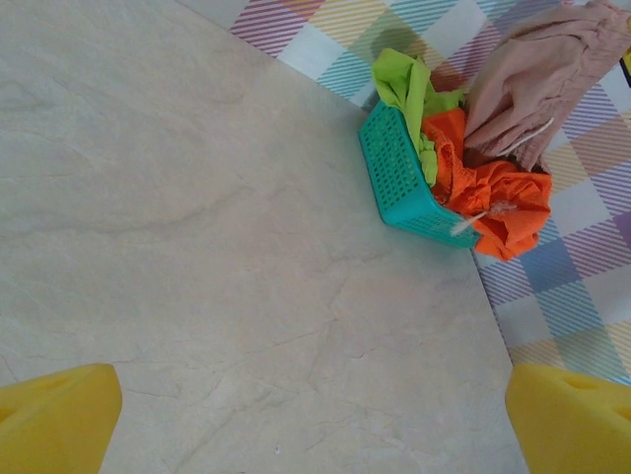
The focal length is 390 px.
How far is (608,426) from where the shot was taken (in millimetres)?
64

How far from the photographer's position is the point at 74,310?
10.79 inches

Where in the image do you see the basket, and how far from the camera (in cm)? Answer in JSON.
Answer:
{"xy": [399, 178], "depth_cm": 58.2}

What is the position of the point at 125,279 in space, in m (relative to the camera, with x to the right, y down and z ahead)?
(-0.147, 0.033, 0.308)

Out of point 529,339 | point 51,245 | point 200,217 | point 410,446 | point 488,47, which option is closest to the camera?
point 51,245

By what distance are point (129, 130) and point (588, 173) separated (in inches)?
31.85

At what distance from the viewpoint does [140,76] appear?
1.334 ft

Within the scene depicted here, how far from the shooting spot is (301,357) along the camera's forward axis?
0.397 metres

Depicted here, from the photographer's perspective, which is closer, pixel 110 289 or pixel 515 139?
pixel 110 289

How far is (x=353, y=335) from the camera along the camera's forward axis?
46.6 centimetres

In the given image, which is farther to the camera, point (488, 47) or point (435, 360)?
point (488, 47)

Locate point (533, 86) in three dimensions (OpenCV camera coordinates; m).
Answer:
(0.315, -0.213, 0.538)

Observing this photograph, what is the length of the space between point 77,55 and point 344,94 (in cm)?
46.2

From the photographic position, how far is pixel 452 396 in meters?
0.556

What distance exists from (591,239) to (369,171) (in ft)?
1.487

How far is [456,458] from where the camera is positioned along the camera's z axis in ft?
1.656

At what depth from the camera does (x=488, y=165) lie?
2.011 ft

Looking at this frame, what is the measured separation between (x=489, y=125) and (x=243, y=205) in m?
0.420
